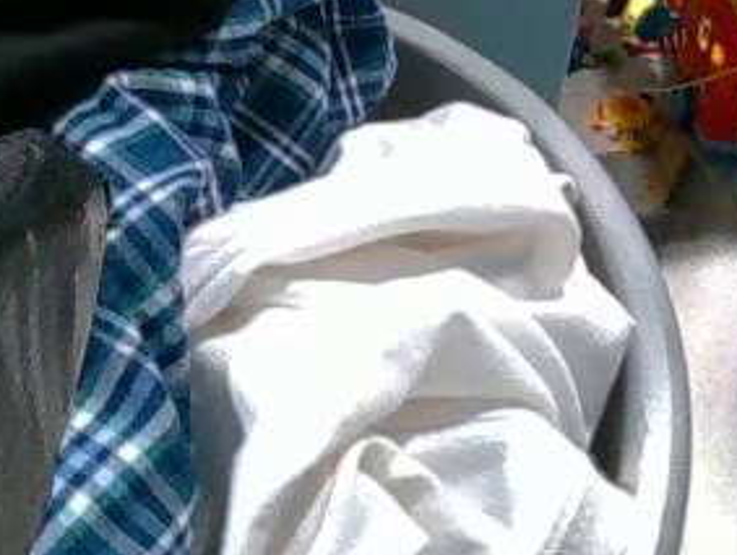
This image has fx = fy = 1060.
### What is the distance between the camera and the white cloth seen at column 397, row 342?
0.179 m

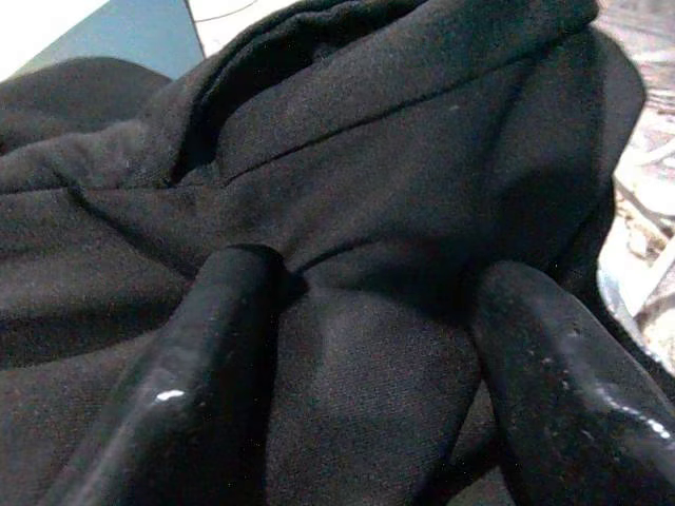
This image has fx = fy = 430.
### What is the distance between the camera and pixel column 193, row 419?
0.056 m

